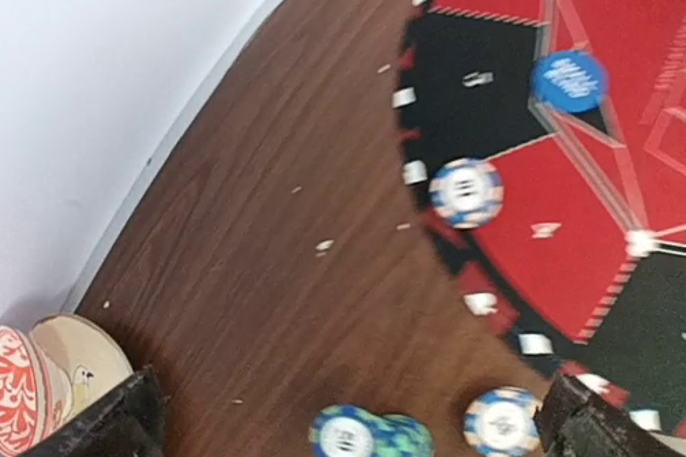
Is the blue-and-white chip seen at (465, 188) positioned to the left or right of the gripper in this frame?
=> right
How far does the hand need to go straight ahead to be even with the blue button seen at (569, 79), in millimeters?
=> 220
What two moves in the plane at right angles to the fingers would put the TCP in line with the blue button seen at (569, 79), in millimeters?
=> 147 right, then 26 up
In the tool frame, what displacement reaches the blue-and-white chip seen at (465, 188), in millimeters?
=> 70 right, then 37 down, then 183 forward
